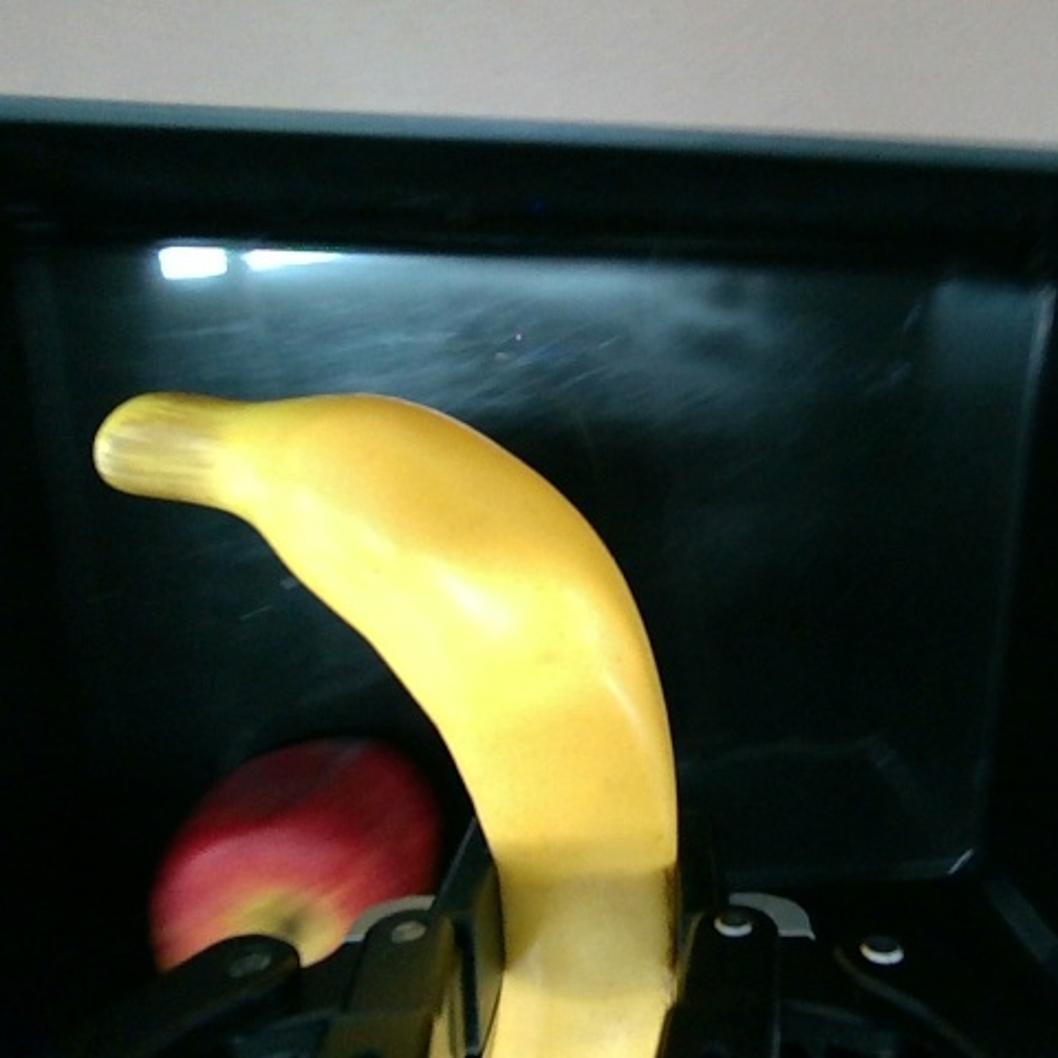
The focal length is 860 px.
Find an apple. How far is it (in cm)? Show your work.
Pixel: (320, 832)
Edge pixels: (163, 856), (439, 847)
Size in pixels = √((439 − 163)² + (856 − 847)²) = 276 px
True size ≈ 7.6 cm
Distance from the camera = focal length × true size / size in pixels = 860 × 7.6 / 276 = 23.7 cm
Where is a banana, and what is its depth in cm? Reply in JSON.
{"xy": [437, 545], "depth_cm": 11.8}
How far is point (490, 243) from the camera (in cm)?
24.7
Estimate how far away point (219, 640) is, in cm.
26.8
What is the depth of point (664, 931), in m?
0.13
